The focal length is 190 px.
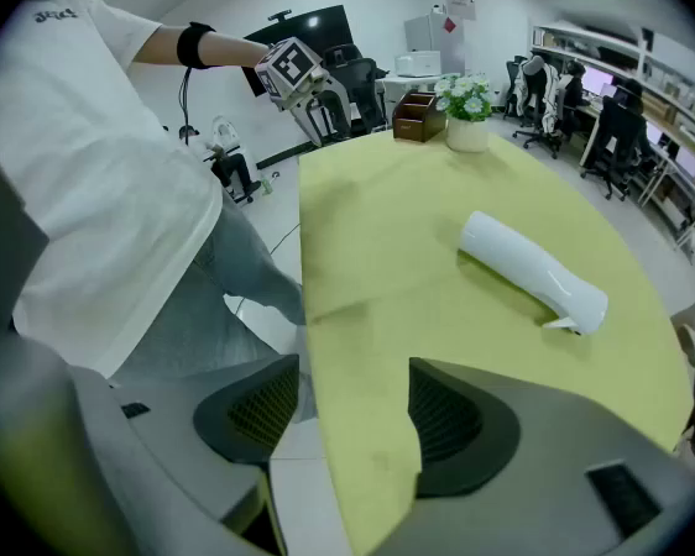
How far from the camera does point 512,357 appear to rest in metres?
0.141

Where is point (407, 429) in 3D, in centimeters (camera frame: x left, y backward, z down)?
(-5.2, -14.0, 13.8)

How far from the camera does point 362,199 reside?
0.314 meters

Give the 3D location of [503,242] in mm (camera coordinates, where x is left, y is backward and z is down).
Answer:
(-165, -159, -36)

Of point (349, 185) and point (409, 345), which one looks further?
point (349, 185)

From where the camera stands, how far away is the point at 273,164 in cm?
246.4

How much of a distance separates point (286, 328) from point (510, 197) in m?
1.128

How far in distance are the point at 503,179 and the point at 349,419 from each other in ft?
1.458

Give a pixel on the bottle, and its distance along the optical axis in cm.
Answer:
(531, 271), 14.2 cm

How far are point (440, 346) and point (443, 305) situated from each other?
45 millimetres

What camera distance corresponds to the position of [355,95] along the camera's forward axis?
1.333 meters

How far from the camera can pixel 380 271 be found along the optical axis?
23.2 cm

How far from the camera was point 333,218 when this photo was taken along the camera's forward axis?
30.8 centimetres

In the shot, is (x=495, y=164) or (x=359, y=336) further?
(x=495, y=164)

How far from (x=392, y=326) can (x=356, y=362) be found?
53 millimetres

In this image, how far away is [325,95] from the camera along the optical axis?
26.2 cm

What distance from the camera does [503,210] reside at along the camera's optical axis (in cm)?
22.7

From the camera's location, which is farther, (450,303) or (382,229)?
(382,229)
